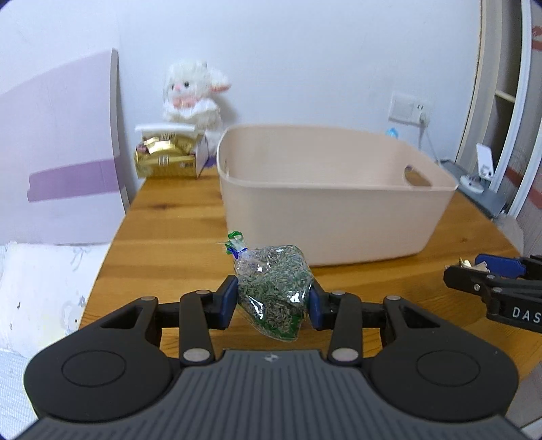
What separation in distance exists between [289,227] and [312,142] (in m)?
0.213

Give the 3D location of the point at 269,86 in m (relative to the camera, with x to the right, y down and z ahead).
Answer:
(-0.007, -0.360, 0.613)

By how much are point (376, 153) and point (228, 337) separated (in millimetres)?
382

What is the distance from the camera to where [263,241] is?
0.856ft

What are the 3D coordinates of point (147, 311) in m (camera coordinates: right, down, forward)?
(-0.046, 0.034, 0.082)

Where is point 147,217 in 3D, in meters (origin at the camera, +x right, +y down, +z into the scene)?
(-0.199, -0.006, 0.372)

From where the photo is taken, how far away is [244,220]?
9.65 inches

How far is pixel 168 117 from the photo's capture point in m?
0.504

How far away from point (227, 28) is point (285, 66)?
188 mm

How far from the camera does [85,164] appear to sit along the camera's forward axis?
53.7cm

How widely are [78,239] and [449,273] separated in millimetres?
890

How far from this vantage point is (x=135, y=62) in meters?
0.502

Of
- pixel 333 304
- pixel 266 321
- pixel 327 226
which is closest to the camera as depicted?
pixel 333 304

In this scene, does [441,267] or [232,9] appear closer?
[441,267]

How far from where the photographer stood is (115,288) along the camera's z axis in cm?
25.6

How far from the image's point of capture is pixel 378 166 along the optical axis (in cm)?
42.8

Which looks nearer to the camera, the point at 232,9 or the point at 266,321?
the point at 266,321

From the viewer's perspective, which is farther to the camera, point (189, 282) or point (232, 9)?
point (232, 9)

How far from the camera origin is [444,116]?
2.348ft

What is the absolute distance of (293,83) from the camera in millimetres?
616

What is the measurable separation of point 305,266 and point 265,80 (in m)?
0.605

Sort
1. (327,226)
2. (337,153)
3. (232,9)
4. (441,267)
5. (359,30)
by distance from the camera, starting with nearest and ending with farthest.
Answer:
(327,226)
(441,267)
(337,153)
(232,9)
(359,30)

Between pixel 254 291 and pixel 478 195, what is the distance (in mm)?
835
